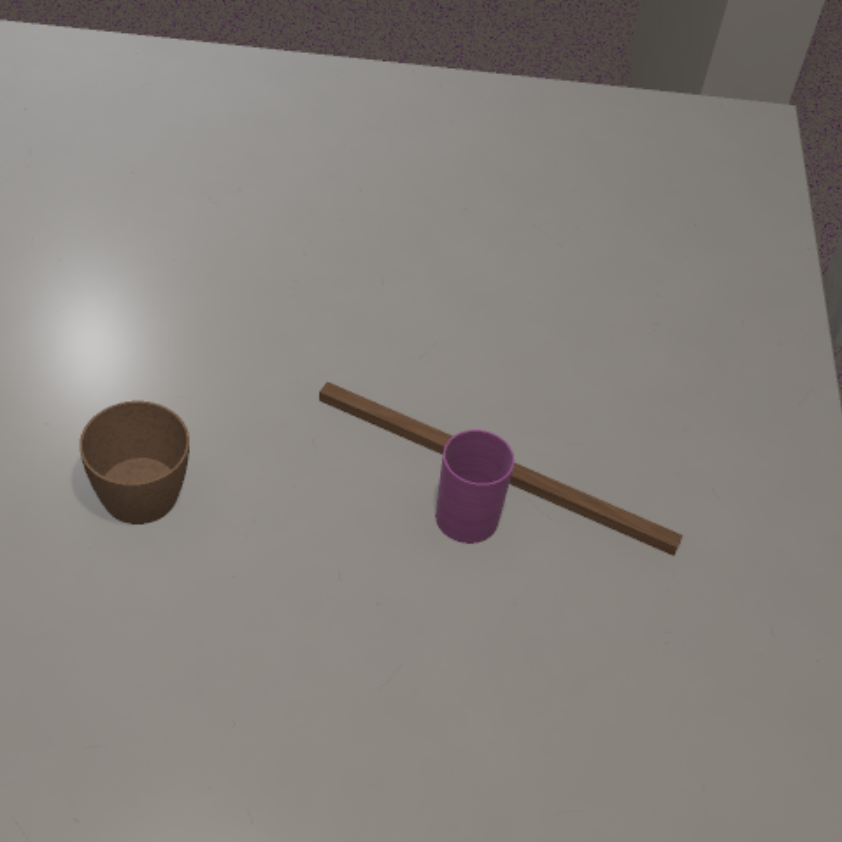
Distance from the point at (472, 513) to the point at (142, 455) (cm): 24.6 cm
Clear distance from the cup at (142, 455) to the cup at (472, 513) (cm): 17.6 cm
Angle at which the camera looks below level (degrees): 49 deg
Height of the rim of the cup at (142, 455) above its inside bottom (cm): 5.2 cm
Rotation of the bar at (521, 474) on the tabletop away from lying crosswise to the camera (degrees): 26 deg
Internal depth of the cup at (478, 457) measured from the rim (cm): 6.6 cm
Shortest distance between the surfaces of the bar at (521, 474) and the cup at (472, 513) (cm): 2.1 cm
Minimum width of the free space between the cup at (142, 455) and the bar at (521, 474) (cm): 12.7 cm
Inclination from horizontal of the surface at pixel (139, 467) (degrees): 1 deg
